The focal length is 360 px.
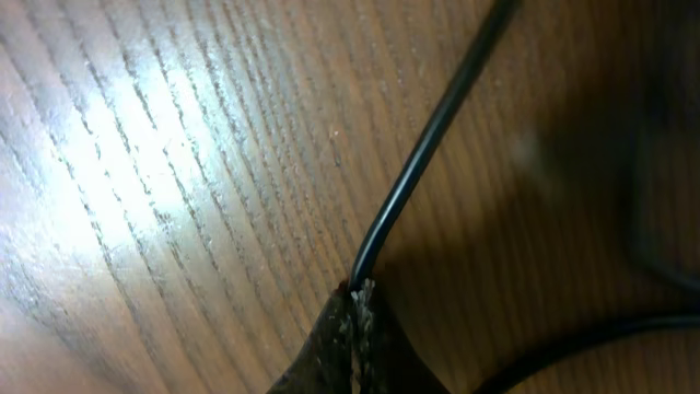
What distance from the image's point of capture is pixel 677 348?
9.8 cm

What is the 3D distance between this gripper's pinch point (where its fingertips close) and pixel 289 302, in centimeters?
1.6

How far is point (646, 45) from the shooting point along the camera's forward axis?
2.98 inches

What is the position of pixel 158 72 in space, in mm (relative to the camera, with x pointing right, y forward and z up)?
(-42, 78, 27)

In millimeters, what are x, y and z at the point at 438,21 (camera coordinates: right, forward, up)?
(19, 75, 37)

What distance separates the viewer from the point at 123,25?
75mm

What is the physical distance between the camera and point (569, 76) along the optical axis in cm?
7.8

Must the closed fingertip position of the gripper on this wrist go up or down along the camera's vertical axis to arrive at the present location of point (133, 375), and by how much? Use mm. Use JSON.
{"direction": "down", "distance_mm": 18}

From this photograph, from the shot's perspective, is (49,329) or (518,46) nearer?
(518,46)

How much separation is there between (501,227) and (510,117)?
2.7cm

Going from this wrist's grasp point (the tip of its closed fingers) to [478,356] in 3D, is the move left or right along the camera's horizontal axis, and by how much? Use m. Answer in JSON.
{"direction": "right", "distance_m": 0.037}

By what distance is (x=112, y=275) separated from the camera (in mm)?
93

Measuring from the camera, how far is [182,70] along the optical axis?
7.8cm

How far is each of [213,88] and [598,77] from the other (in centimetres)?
8.5

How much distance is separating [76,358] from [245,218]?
6.8 centimetres

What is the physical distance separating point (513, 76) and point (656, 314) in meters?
0.08

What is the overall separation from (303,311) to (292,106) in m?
0.05

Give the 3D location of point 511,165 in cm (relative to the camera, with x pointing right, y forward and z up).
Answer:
(3.9, 8.4, 0.7)

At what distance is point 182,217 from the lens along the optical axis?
0.288 feet

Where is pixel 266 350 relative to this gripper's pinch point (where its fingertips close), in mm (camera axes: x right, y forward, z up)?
(-22, 5, -9)

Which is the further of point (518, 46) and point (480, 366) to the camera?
point (480, 366)

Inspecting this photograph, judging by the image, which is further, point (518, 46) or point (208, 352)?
point (208, 352)

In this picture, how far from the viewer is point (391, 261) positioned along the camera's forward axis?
0.299 ft

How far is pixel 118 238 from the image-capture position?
3.53 inches

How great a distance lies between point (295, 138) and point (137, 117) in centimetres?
3.7
